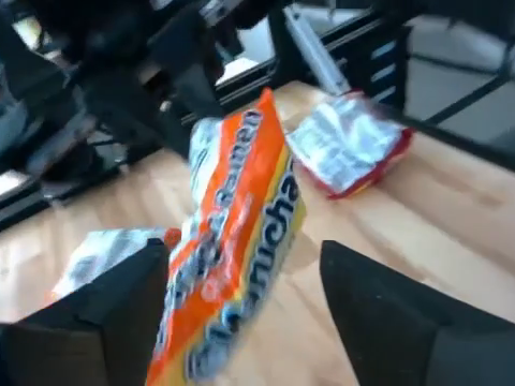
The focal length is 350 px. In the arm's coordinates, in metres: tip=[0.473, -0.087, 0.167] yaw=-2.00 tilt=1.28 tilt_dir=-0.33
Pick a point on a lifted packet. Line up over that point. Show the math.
Lifted packet: pixel (232, 229)
Spot straight below the gripper: (263, 288)
Gap right in the picture ≈ -0.006 m
Gap up in the picture ≈ 0.015 m
Picture right, in the arm's axes = (cos(yaw), sin(yaw)) = (cos(-2.00), sin(-2.00)) = (-0.416, -0.909)
Picture up, in the arm's axes = (-sin(yaw), cos(yaw)) = (0.909, -0.416)
Move = gap right · picture right + gap up · picture up = -0.006 · (-0.416, -0.909) + 0.015 · (0.909, -0.416) = (0.016, -0.001) m
Target = tip + move = (0.473, -0.087) + (0.016, -0.001) = (0.489, -0.088) m
Length of the move = √(0.016² + (-0.001)²) = 0.016 m
Lined up before the move (within 0.02 m)? 0.016 < 0.02, so yes
